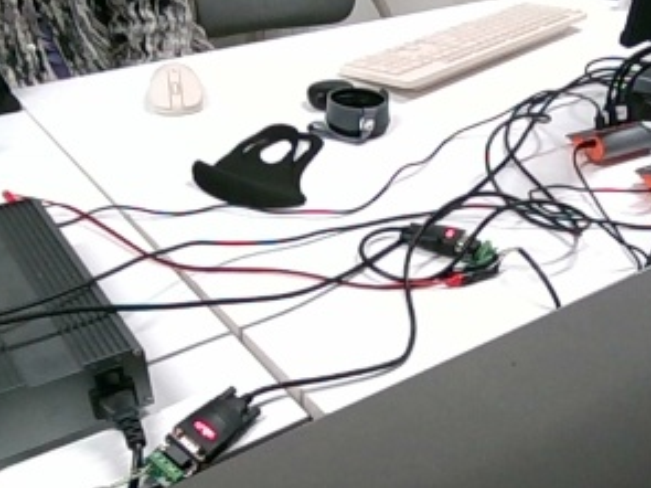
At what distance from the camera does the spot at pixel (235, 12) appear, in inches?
79.7in
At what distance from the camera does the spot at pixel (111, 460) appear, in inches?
22.9in
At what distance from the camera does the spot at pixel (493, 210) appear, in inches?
34.0in
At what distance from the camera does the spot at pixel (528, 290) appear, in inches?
29.5in
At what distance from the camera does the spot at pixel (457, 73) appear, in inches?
46.1in
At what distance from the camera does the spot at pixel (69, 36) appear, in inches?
59.1in
